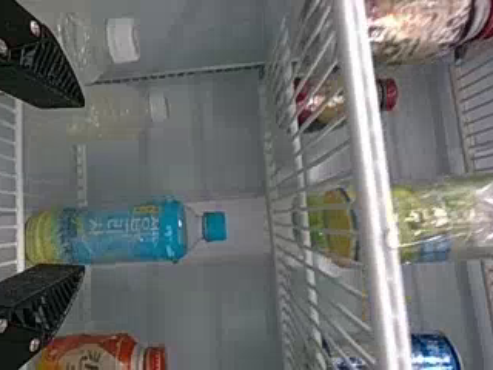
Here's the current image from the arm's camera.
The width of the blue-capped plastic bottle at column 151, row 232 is 0.05 meters.
